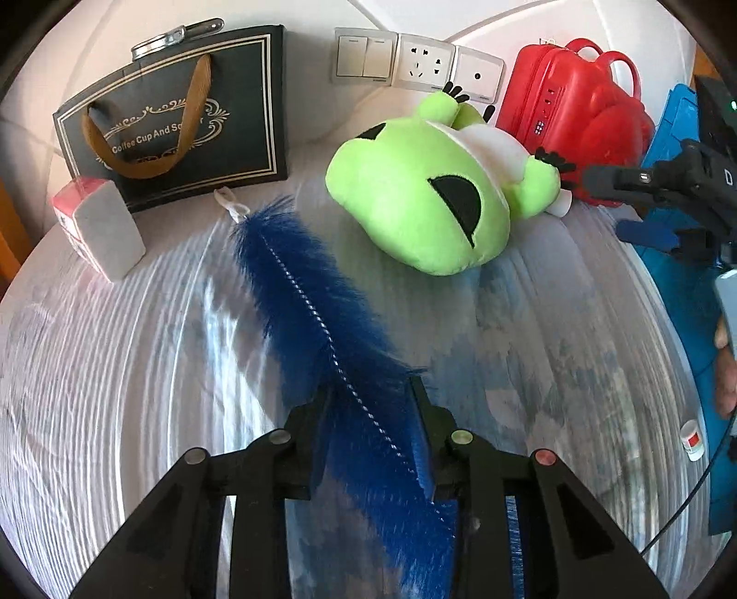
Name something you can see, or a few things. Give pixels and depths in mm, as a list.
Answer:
- blue duster (318, 314): 133 mm
- black bag (175, 115): 174 mm

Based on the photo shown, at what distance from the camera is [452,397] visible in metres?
0.16

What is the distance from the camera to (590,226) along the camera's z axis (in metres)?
0.31

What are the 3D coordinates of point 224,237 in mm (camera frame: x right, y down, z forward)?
(-126, -65, 222)

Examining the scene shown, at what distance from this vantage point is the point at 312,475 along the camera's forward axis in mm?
65

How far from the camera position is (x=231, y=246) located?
8.49 inches

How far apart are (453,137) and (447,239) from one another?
0.220 feet

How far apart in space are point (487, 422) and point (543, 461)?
98mm

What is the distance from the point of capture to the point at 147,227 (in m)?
0.23

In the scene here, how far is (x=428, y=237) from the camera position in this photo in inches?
6.07

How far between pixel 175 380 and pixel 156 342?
0.122 ft

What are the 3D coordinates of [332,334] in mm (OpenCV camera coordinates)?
(-16, 11, 129)

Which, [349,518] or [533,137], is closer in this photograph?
[349,518]

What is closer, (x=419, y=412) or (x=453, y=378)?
(x=419, y=412)

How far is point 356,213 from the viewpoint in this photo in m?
0.17

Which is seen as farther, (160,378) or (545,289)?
(545,289)

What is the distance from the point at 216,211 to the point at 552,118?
0.41 meters

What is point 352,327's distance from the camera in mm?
132
